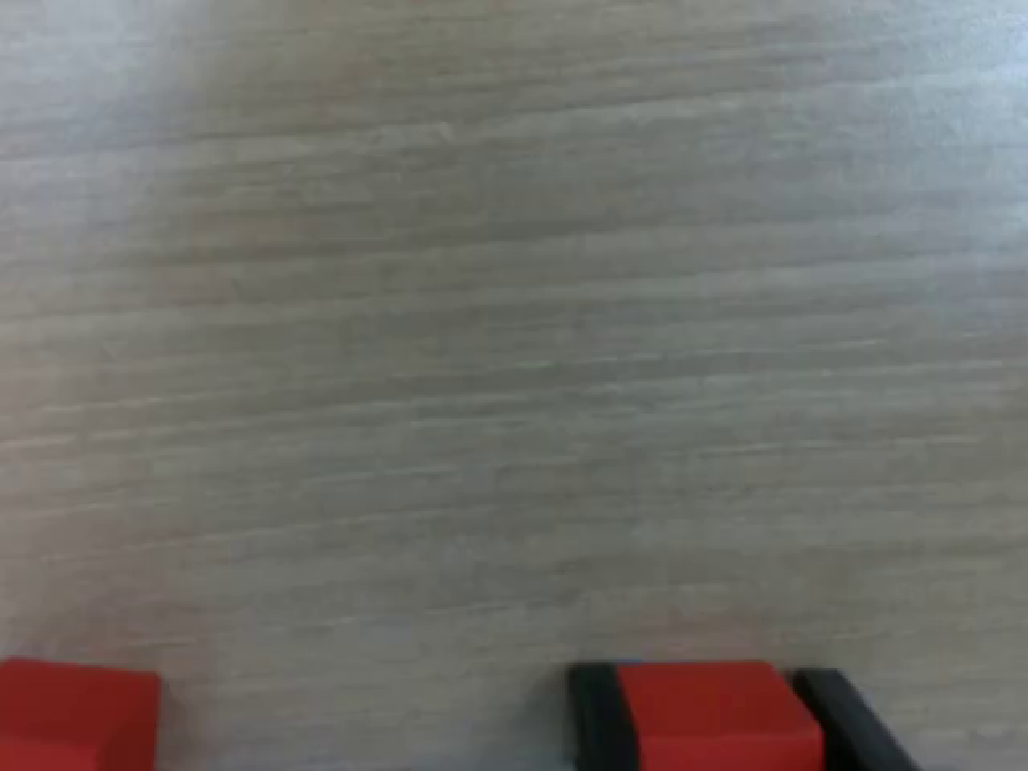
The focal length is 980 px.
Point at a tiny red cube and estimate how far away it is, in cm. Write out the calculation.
Pixel: (723, 715)
Endpoints: (632, 716), (813, 716)
Size in pixels = 813 - 632 = 181 px
True size: about 2.6 cm
Distance = focal length * true size / size in pixels = 980 * 2.6 / 181 = 14.1 cm
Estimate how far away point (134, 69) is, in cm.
14.8
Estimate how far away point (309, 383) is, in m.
0.15
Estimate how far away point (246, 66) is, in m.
0.15
